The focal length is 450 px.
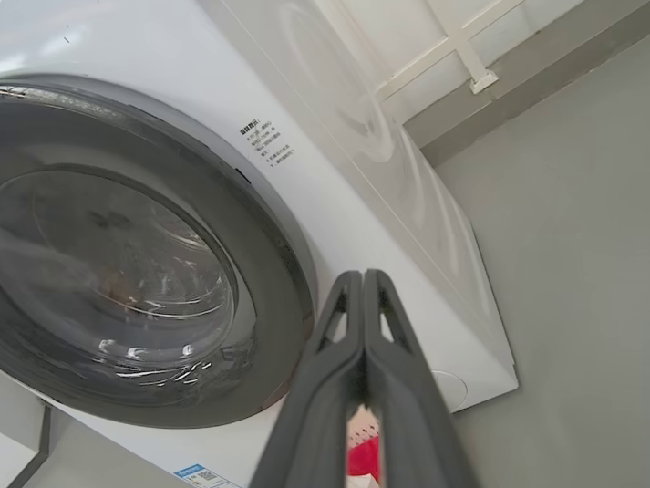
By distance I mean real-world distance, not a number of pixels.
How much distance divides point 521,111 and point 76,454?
1572mm

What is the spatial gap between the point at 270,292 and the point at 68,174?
0.224 metres

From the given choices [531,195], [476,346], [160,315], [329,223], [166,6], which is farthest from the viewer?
[531,195]

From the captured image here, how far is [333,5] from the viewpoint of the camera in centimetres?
104.7

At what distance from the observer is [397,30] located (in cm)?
108.2

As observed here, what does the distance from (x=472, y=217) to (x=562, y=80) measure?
466 mm

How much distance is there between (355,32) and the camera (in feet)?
3.549

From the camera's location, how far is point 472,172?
1.004m

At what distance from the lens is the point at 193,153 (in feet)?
1.195

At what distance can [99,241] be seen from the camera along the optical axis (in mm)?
512

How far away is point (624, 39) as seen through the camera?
991 mm

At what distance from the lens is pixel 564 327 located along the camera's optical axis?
0.600m

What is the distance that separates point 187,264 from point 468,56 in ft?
2.810

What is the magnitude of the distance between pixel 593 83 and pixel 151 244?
0.987m

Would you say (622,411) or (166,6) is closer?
(166,6)

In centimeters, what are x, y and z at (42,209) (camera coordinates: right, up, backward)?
(-29.7, 3.7, -47.4)

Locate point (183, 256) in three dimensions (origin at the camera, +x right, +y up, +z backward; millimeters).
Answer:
(-160, -13, -511)

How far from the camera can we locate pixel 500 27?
3.736 ft

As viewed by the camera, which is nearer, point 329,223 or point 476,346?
point 329,223

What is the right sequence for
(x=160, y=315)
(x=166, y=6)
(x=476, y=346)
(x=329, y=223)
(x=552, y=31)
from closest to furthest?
(x=166, y=6)
(x=329, y=223)
(x=476, y=346)
(x=160, y=315)
(x=552, y=31)

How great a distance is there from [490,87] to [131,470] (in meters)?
1.284

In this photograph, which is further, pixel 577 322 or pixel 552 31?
pixel 552 31

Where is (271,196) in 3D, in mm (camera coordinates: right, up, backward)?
(-52, 45, -417)
